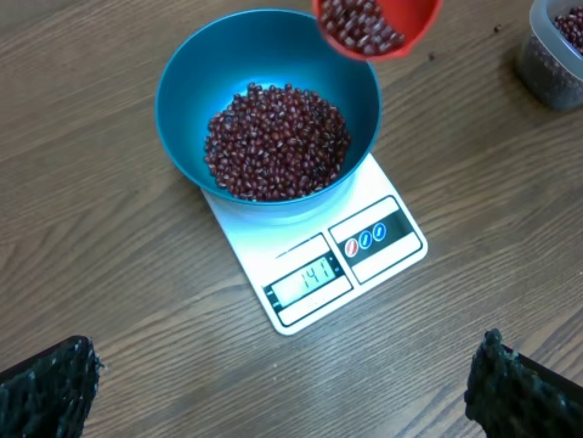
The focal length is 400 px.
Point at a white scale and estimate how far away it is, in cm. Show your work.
Position in the image: (321, 251)
Edges: (243, 266), (392, 185)
Size in the image = √((392 - 243)² + (266 - 185)²) = 170 px
True size ≈ 15.1 cm
Depth = focal length · true size / size in the image = 400 · 15.1 / 170 = 35.5 cm
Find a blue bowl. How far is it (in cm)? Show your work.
Position in the image: (261, 46)
Edges: (184, 43), (347, 177)
Size in the image = √((347 - 184)² + (177 - 43)²) = 211 px
True size ≈ 16.6 cm
Depth = focal length · true size / size in the image = 400 · 16.6 / 211 = 31.5 cm
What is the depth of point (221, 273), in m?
0.35
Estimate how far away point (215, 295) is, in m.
0.35
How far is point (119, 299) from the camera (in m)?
0.35
